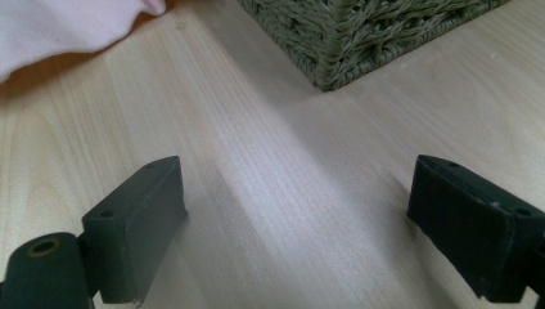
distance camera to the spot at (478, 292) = 6.5 cm
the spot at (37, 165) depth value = 11.1 cm
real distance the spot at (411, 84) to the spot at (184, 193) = 10.9 cm
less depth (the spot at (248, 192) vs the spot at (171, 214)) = the spot at (171, 214)
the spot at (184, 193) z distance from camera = 10.3 cm
